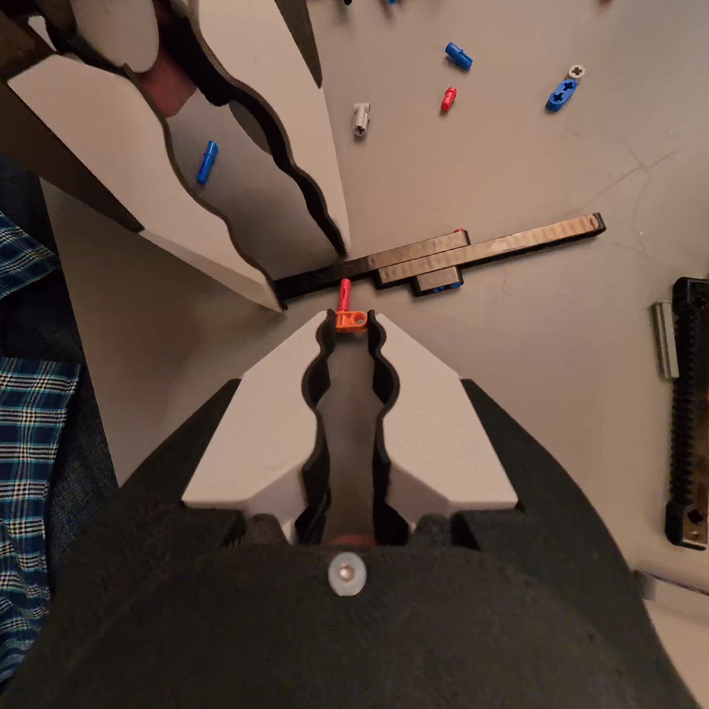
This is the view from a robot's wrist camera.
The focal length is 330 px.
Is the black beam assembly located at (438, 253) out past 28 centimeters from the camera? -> No
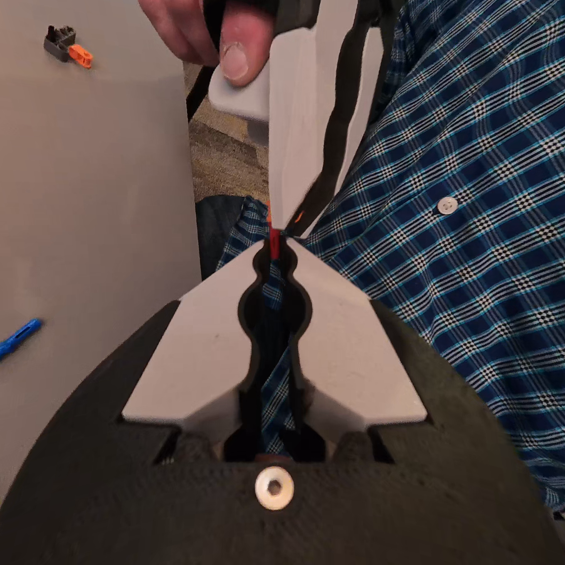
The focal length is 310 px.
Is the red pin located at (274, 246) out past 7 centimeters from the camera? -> Yes
